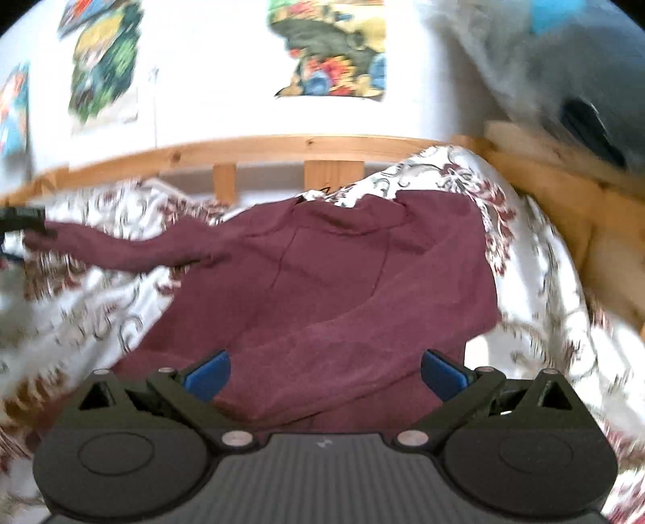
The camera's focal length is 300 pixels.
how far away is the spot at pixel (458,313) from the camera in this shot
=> 27.0 centimetres
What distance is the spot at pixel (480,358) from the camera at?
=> 22.4 centimetres
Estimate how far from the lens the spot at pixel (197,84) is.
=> 51.8 centimetres
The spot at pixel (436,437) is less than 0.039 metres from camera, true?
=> no
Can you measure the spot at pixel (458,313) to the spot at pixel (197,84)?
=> 67.3 centimetres
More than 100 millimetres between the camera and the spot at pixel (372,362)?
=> yes
